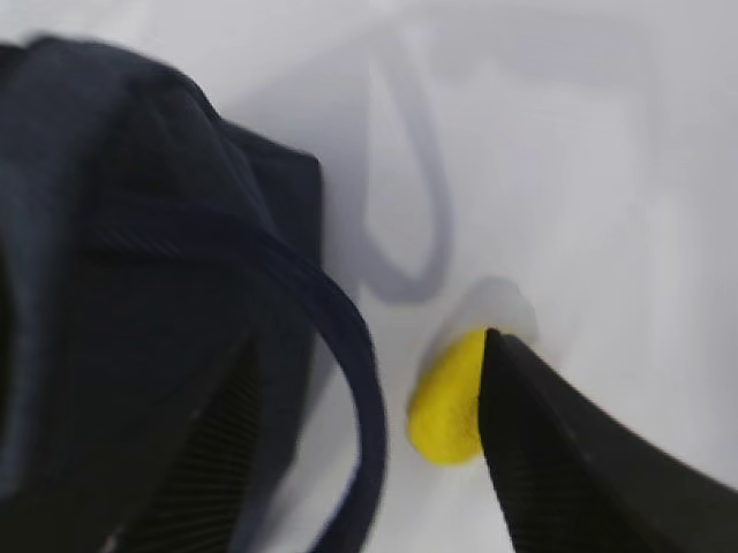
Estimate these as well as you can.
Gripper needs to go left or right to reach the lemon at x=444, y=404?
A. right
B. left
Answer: A
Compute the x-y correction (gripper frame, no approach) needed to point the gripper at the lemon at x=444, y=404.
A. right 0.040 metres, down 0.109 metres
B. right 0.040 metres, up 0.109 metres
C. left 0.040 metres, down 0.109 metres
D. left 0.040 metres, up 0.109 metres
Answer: A
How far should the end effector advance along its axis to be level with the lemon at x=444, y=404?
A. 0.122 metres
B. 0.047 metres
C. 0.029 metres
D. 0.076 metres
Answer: A
